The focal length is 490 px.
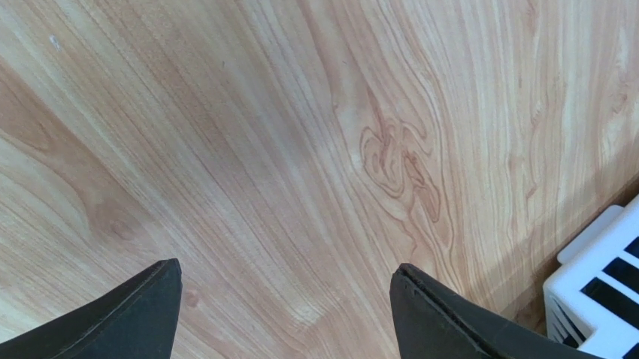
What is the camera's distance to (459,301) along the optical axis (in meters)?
0.107

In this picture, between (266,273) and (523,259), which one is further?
(523,259)

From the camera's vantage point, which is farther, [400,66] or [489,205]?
[489,205]

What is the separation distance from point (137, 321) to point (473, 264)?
240 millimetres

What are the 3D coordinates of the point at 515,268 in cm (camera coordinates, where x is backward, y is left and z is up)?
(-33.4, -13.2, -6.1)

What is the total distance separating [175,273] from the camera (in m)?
0.140

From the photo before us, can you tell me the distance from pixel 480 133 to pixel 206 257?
0.477ft

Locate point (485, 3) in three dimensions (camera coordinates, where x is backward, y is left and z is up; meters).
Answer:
(-0.207, -0.067, 0.071)

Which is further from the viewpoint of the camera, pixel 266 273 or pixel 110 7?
pixel 266 273

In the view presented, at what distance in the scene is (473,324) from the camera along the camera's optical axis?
0.093m

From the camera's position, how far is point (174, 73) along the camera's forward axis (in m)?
0.148

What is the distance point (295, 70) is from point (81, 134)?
0.073 m

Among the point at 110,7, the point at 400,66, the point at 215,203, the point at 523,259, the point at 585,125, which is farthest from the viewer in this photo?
the point at 523,259

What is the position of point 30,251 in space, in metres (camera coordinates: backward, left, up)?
(-0.146, 0.091, -0.023)

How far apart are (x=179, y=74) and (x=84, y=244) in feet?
0.210

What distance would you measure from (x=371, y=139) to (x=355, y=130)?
10 millimetres

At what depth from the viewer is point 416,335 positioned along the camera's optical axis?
119mm

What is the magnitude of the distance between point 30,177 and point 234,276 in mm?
89

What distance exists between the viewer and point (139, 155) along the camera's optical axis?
0.152 meters

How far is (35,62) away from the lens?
125 mm

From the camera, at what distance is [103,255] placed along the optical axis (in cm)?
16.0

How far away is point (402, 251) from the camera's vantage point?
25.5cm

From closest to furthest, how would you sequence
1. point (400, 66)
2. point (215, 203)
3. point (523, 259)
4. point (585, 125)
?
point (215, 203)
point (400, 66)
point (585, 125)
point (523, 259)
